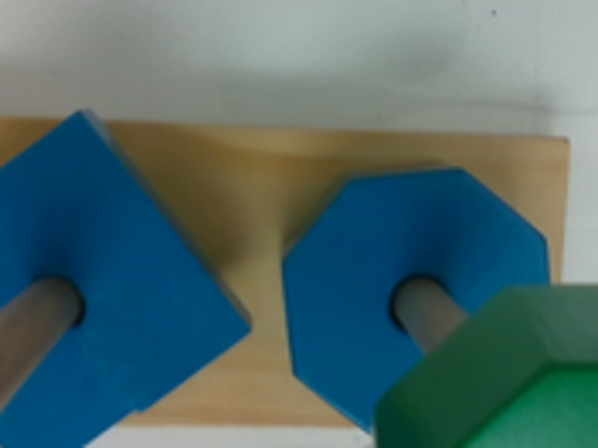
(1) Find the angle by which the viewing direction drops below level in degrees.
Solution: 83°
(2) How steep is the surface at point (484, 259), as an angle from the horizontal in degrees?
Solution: 1°
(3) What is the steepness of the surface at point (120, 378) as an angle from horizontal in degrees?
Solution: 9°
